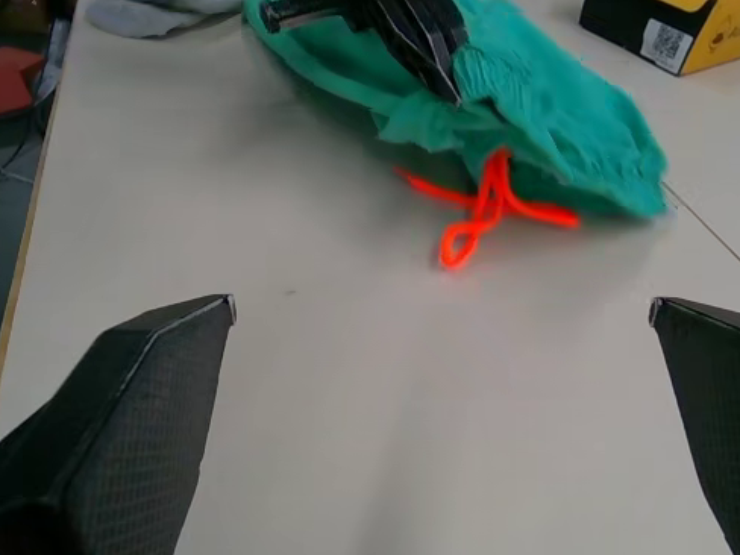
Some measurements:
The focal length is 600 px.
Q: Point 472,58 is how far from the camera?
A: 26.6 centimetres.
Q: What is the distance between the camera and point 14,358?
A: 23.2 centimetres.
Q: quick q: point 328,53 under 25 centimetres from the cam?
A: No.
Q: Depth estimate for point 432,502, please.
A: 20.5 centimetres.
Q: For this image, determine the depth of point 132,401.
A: 6.7 centimetres.
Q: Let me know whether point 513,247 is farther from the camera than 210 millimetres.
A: Yes.
